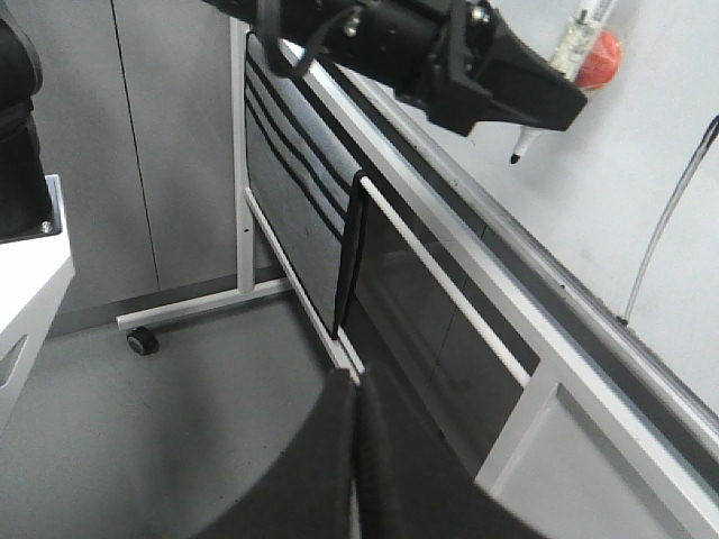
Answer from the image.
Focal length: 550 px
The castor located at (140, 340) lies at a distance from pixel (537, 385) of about 101.7 cm.
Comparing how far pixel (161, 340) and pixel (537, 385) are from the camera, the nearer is pixel (537, 385).
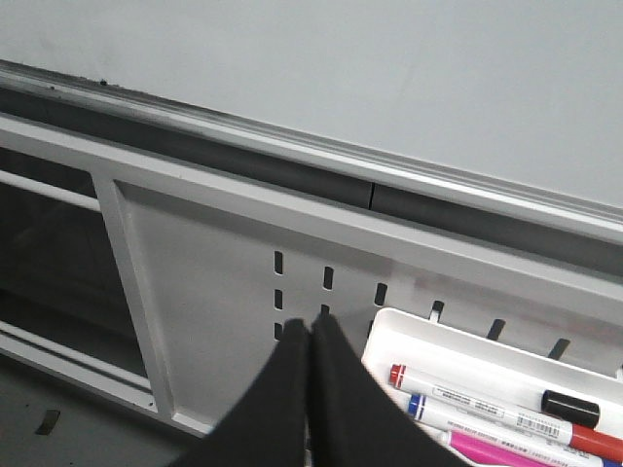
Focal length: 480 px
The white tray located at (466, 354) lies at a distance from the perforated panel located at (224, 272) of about 19.8 cm.
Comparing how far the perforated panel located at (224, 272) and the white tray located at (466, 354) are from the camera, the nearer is the white tray.
